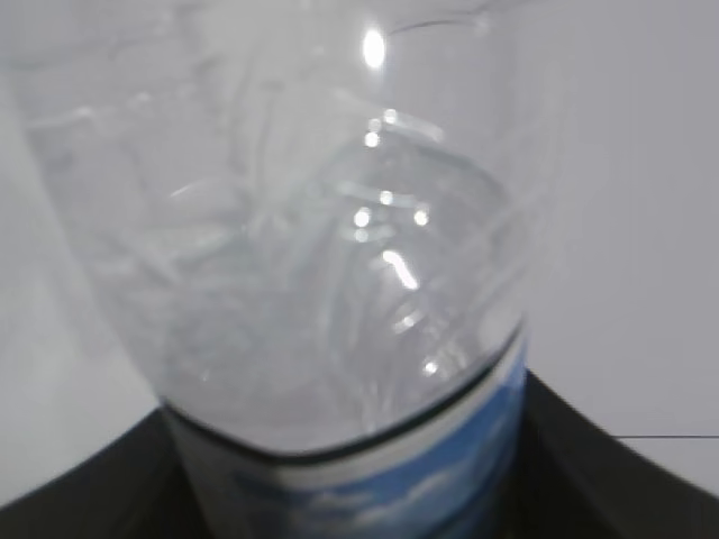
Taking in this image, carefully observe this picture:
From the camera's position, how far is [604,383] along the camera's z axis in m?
0.355

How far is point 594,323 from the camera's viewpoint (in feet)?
1.136

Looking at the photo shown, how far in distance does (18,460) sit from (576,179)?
33.5cm

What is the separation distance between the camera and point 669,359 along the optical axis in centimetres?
34.6

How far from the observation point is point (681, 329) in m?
0.341

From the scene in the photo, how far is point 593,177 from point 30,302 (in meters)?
0.321

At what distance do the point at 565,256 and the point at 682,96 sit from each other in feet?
0.359

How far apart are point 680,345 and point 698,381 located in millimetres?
27

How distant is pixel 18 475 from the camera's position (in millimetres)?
270

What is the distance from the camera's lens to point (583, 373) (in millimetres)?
354

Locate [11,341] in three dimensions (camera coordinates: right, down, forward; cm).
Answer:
(-17.5, 4.6, 27.8)

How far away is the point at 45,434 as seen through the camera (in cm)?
29.0

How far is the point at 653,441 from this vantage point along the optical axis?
0.354 meters

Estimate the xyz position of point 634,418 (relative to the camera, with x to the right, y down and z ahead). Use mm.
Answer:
(176, 109, 359)

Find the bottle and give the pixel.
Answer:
(316,248)
